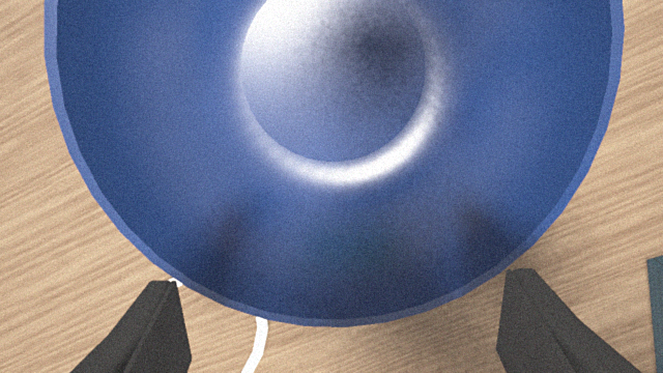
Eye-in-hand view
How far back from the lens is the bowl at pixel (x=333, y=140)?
16.4 centimeters.
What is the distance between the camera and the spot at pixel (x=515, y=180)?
14.5 centimeters.
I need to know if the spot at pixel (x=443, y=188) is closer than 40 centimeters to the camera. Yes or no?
Yes.
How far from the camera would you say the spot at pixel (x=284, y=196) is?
16.6 centimeters.
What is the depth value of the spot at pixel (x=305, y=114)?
16.0 centimeters.
